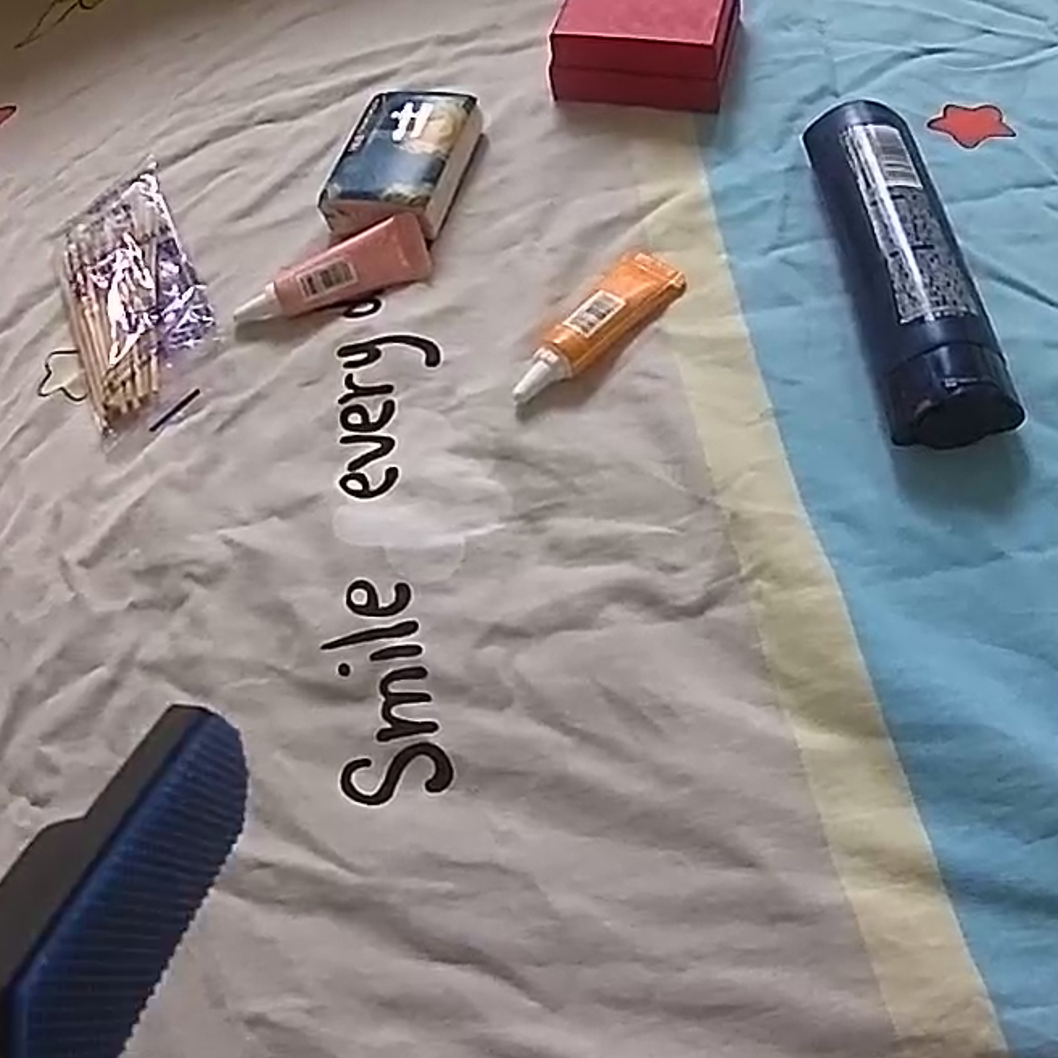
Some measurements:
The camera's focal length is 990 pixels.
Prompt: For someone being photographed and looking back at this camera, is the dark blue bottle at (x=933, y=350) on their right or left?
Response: Left

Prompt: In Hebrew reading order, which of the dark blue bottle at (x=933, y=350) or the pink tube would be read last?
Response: The pink tube

